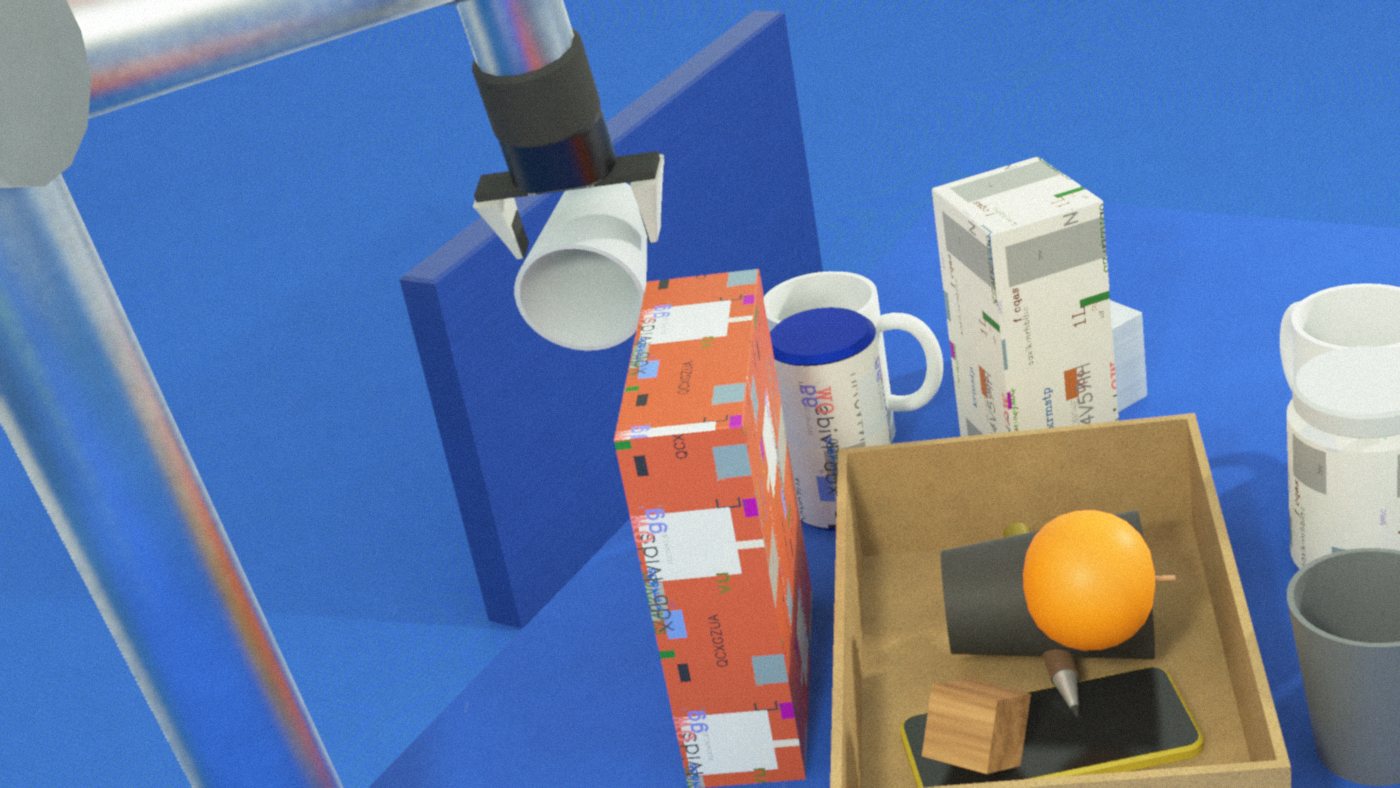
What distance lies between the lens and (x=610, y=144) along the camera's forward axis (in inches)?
45.09

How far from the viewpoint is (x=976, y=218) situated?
1.154 meters

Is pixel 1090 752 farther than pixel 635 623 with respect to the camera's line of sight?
No

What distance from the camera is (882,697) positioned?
108.5 cm

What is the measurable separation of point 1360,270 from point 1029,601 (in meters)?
0.538

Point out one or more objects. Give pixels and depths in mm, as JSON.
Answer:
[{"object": "can", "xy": [827, 400], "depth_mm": 1184}, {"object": "phone", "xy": [1088, 743], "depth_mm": 1015}]

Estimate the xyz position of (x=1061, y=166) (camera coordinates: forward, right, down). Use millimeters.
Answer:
(3532, 623, -392)

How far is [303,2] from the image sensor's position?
831mm

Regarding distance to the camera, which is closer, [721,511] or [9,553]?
[721,511]

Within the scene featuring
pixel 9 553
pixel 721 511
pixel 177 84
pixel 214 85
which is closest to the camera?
pixel 177 84

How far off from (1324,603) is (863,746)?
240 mm

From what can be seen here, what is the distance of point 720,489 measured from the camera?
957 mm

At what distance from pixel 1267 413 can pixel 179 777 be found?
62.42 inches

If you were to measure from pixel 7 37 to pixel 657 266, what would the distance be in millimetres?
2127

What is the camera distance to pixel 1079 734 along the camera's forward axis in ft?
3.351

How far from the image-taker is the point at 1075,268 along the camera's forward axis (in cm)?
116.2

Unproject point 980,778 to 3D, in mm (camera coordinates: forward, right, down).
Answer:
(1005, 138, 189)

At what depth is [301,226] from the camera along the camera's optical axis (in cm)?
385.0
